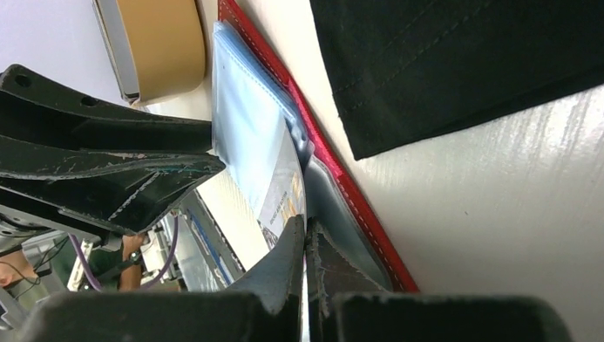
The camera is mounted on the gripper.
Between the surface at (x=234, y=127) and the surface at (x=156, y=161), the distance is 47 millimeters.
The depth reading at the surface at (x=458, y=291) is 93 millimeters.
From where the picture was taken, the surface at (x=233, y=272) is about 364 millimeters away.
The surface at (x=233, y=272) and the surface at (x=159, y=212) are 147 millimeters apart.
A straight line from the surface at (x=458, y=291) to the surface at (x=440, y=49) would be 60 millimeters long.
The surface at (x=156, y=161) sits 203 millimeters from the camera.
